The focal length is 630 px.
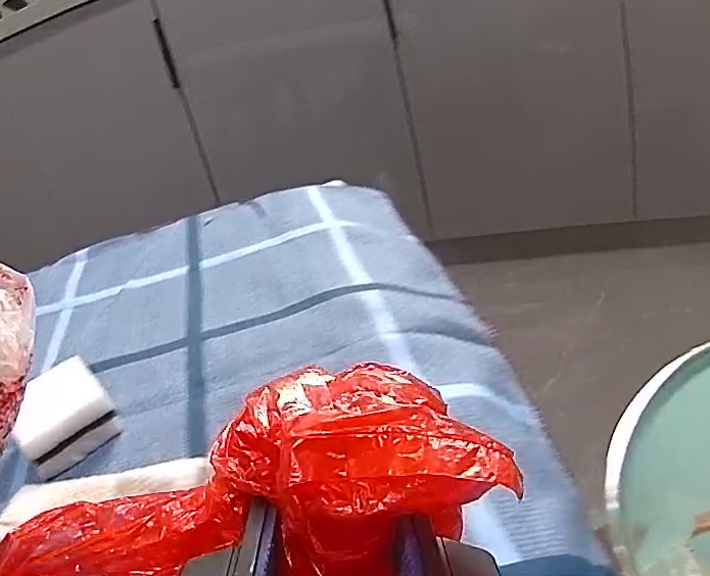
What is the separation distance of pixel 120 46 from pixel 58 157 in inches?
12.17

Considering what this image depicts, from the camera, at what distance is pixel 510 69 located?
3.556 feet

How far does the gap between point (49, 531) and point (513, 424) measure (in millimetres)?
202

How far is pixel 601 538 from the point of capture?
0.21 meters

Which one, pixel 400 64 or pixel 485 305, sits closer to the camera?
pixel 400 64

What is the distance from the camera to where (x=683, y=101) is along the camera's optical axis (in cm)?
105.3

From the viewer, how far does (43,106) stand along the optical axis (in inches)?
48.10

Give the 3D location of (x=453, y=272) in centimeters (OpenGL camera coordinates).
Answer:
(20.7, 3.5, -132.9)

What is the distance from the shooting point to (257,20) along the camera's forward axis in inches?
42.88

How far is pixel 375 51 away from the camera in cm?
109.8

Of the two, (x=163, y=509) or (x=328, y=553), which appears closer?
(x=328, y=553)

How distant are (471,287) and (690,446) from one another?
1.00 m

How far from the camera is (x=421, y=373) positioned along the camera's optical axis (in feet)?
0.97

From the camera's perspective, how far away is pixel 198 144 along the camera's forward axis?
1.24 meters

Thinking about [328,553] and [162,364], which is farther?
[162,364]

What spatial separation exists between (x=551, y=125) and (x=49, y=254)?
1.18 meters

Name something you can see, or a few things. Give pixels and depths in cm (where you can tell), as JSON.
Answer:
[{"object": "white cloth", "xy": [111, 485]}, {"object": "crumpled red plastic bag", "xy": [336, 472], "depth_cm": 10.5}, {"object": "white sponge block", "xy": [64, 405], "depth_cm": 29.4}]

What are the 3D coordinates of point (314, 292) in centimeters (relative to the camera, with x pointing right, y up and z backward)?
(-2.4, -0.3, -37.9)
